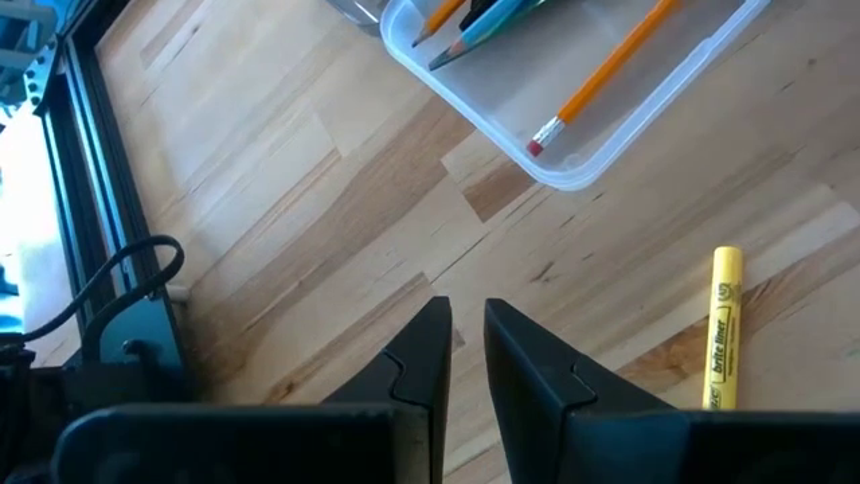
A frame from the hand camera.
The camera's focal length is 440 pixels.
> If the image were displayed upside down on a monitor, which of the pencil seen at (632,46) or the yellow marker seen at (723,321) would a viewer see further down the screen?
the pencil
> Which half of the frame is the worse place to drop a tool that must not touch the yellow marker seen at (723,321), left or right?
right
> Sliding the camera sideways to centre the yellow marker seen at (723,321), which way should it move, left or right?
right
